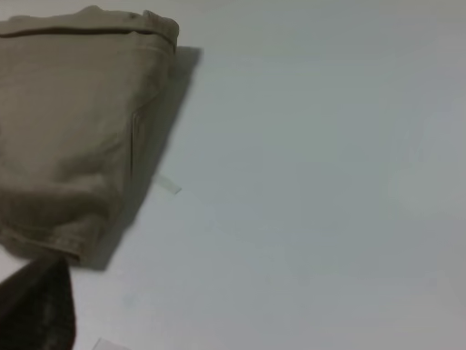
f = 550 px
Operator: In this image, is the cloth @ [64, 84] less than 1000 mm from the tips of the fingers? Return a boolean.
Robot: true
